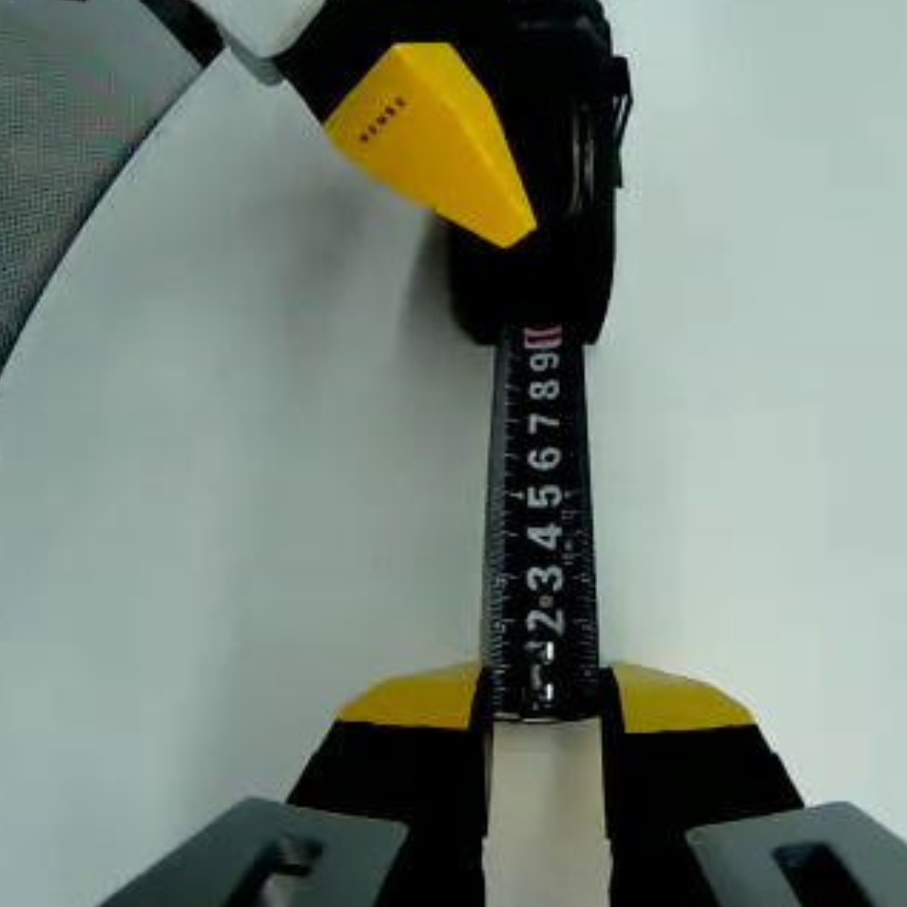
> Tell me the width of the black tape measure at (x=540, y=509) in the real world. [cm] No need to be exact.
About 2 centimetres
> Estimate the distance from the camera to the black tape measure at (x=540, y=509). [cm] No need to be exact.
About 13 centimetres
